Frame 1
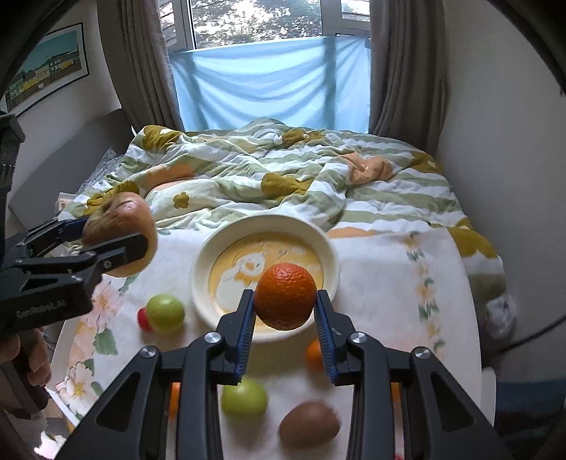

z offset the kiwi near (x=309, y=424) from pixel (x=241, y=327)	6 centimetres
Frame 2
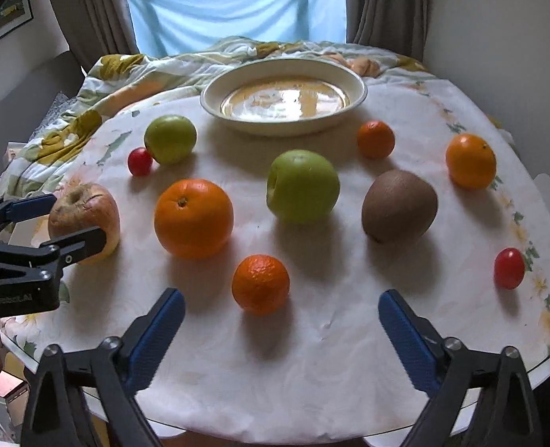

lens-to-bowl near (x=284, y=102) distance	28 centimetres
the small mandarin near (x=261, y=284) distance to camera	13 centimetres
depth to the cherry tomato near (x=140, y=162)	22 centimetres
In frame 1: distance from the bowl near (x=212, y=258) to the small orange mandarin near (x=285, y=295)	24 centimetres
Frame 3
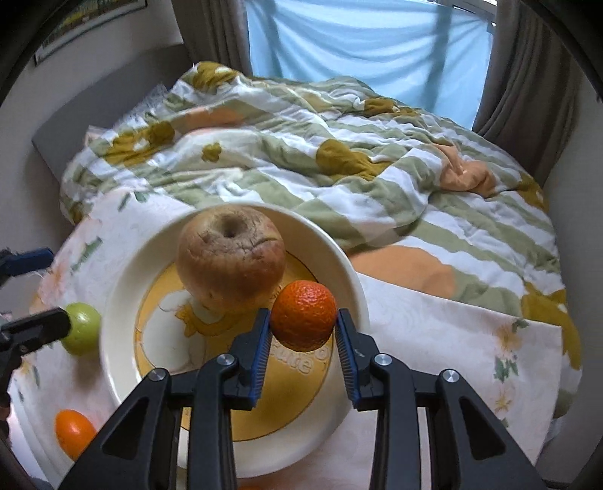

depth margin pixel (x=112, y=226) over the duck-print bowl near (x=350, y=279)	9 centimetres
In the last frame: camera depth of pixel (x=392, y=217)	39 centimetres
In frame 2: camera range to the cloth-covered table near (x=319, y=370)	12 centimetres
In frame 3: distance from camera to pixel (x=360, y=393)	7 centimetres
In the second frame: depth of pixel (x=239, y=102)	29 centimetres
